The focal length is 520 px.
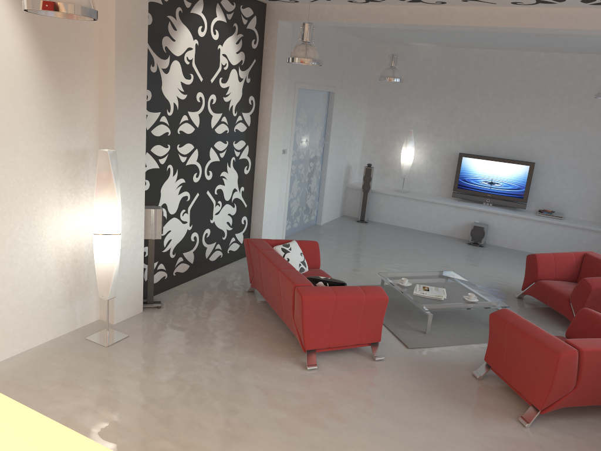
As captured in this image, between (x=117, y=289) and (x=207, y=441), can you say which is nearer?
(x=207, y=441)

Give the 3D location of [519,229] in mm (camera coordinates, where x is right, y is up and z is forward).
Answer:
(3960, -69, 9429)

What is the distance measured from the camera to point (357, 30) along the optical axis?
28.8 feet

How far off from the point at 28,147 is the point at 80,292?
59.1 inches

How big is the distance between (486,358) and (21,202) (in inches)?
170

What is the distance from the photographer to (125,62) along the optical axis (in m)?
4.70

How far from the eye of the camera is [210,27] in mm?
5964

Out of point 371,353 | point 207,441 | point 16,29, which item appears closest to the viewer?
point 207,441

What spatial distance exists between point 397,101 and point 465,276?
14.4 ft

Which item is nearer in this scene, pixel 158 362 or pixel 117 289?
pixel 158 362

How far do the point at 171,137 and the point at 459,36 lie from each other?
5.08 metres

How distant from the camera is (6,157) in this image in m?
4.08

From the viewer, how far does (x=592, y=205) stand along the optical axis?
9.36m

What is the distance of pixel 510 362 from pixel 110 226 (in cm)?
370

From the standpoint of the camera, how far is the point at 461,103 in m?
10.1

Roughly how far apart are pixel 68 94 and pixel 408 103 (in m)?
7.48

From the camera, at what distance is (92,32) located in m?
4.56

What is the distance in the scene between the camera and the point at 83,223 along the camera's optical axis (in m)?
4.87

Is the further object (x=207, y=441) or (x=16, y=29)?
(x=16, y=29)

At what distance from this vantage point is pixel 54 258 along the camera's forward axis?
4.67 m

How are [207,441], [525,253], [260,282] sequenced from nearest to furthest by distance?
[207,441]
[260,282]
[525,253]

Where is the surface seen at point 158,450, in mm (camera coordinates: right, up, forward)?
(-955, -1517, 3508)

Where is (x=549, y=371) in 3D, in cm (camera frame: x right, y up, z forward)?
(193, -113, 403)
